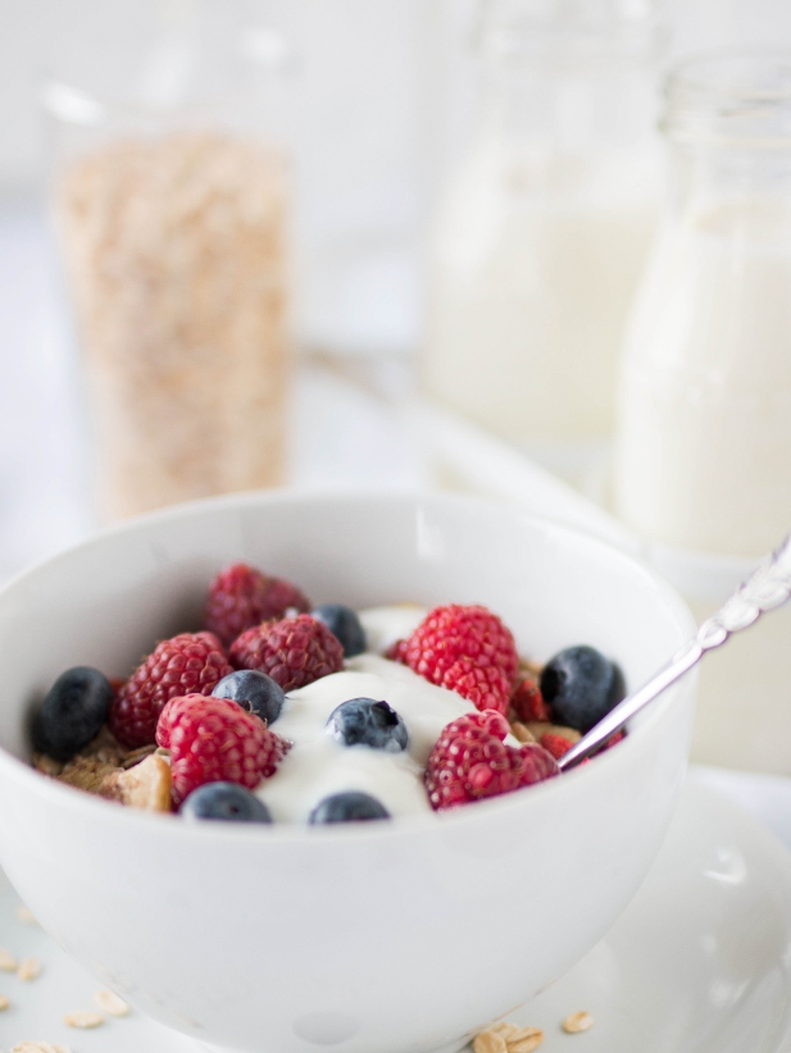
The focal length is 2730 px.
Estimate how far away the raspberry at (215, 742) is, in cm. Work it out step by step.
Edges: (157, 744), (290, 744)
Physical size ≈ 2.4 cm
Size in pixels = 290 - 157 = 133 px
Depth = focal length · physical size / size in pixels = 2730 · 2.4 / 133 = 49.3 cm
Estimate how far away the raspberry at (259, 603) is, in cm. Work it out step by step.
Edges: (206, 628), (297, 587)
Physical size ≈ 2.1 cm
Size in pixels = √((297 - 206)² + (628 - 587)²) = 100 px
Depth = focal length · physical size / size in pixels = 2730 · 2.1 / 100 = 57.3 cm
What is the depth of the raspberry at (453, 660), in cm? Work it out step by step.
Edges: (395, 644), (508, 710)
Physical size ≈ 2.6 cm
Size in pixels = √((508 - 395)² + (710 - 644)²) = 131 px
Depth = focal length · physical size / size in pixels = 2730 · 2.6 / 131 = 54.2 cm
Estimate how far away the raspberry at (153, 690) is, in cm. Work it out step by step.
Edges: (112, 731), (218, 639)
Physical size ≈ 2.8 cm
Size in pixels = √((218 - 112)² + (731 - 639)²) = 140 px
Depth = focal length · physical size / size in pixels = 2730 · 2.8 / 140 = 54.6 cm
